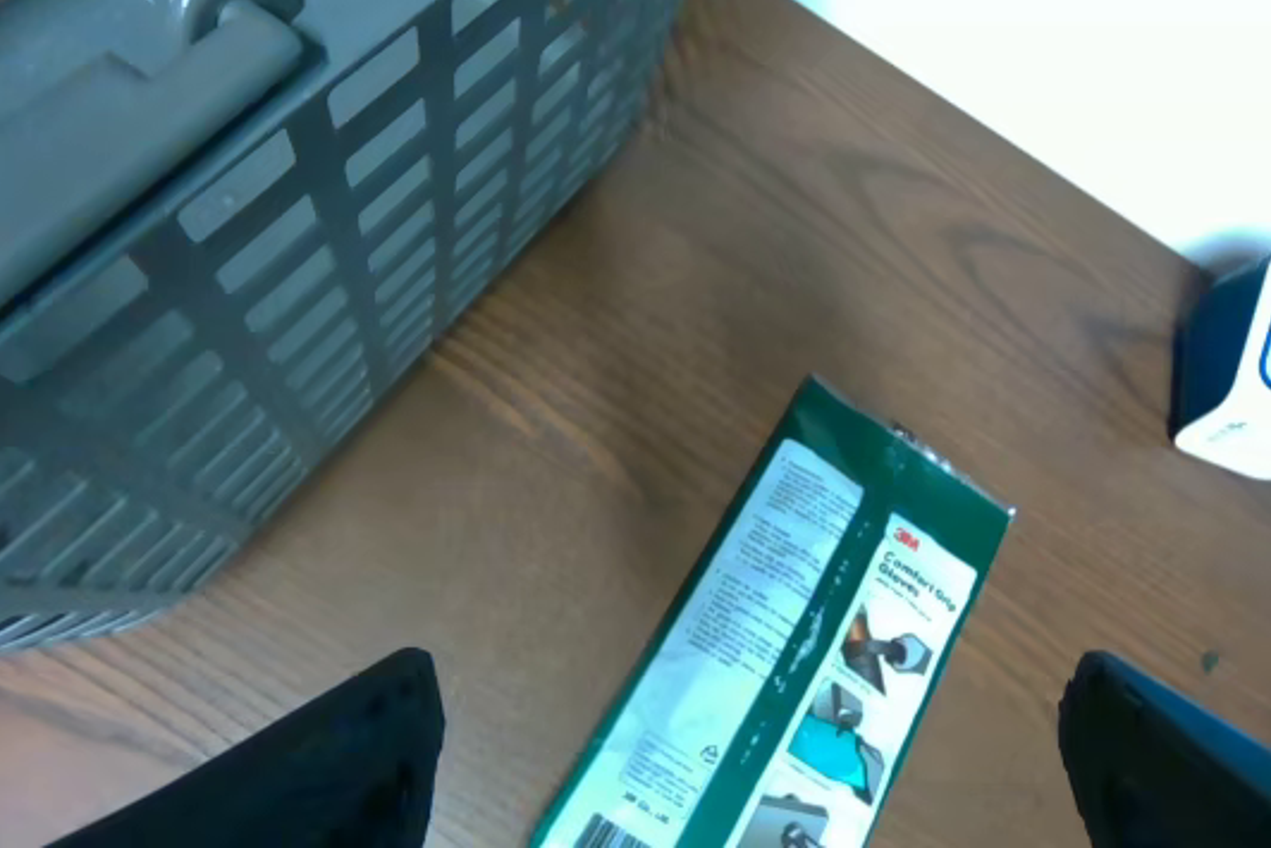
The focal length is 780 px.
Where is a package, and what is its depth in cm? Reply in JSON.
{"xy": [753, 736], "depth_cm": 35.5}
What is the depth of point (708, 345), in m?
0.43
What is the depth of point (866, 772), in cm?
36.9
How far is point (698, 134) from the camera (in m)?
0.47
